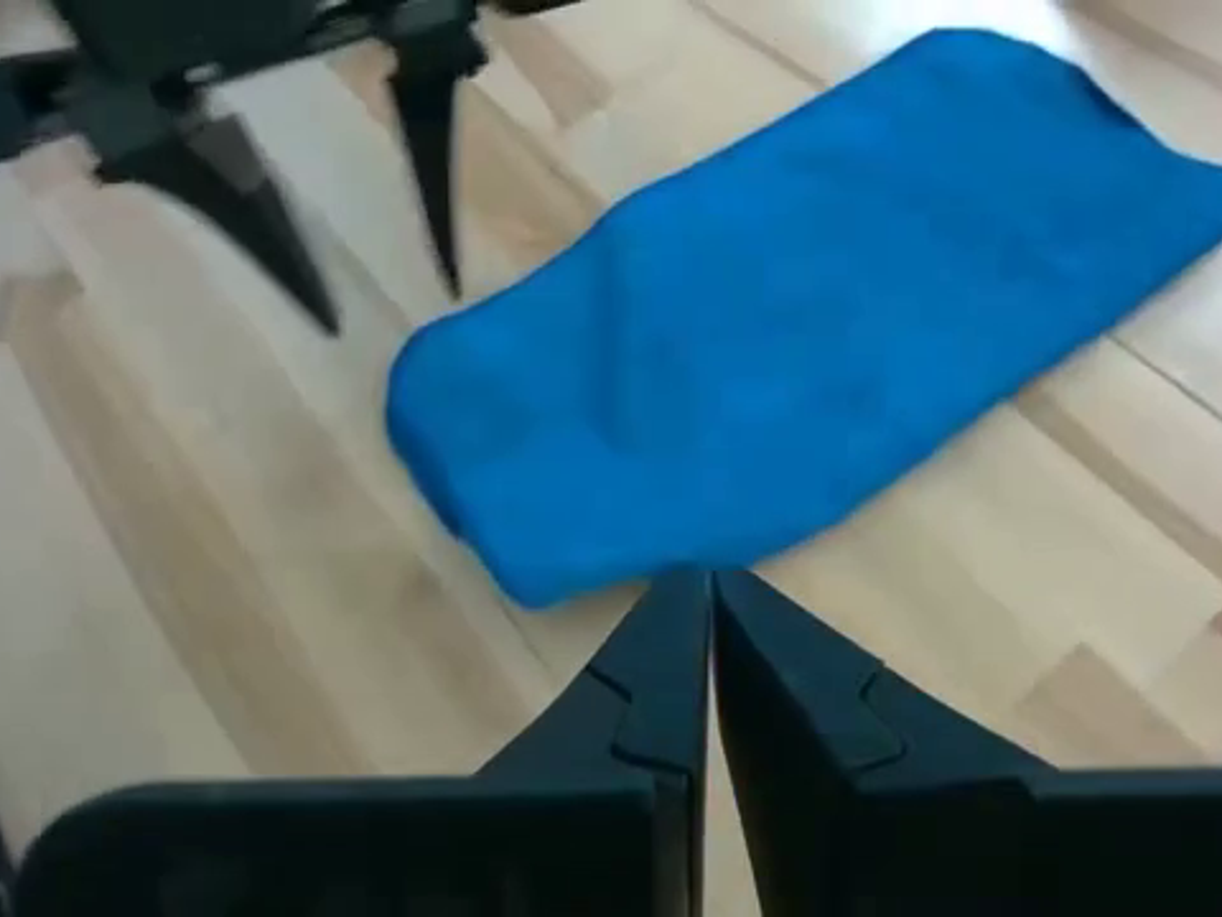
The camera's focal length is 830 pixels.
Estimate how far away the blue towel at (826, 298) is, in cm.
30.4
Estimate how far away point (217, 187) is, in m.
0.226
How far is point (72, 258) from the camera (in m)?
0.335
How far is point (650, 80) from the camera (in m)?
0.347
